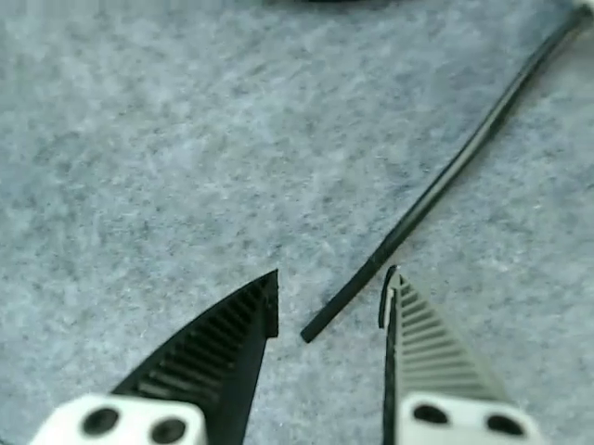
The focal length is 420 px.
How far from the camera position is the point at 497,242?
0.454 feet

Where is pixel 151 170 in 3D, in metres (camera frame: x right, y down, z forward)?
(-0.048, -0.017, 0.138)

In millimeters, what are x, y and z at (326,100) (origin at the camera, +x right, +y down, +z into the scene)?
(9, -36, 126)

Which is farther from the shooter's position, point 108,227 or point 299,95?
point 108,227

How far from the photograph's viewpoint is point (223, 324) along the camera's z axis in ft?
0.341

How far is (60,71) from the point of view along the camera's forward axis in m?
0.129

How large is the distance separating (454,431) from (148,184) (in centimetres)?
11.3

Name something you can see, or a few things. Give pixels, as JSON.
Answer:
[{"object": "thin black cable", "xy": [436, 184]}]

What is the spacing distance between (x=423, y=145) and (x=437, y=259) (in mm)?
40

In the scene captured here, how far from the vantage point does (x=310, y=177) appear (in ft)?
0.442

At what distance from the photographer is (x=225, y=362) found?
0.092 metres

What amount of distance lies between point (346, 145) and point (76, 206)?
94 millimetres

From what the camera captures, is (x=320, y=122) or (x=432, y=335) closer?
(x=432, y=335)

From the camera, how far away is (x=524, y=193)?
132 mm

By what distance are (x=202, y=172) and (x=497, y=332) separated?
11.8 cm

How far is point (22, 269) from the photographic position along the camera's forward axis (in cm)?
15.6

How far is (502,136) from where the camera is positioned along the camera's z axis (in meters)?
0.126

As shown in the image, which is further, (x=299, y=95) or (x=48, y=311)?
(x=48, y=311)
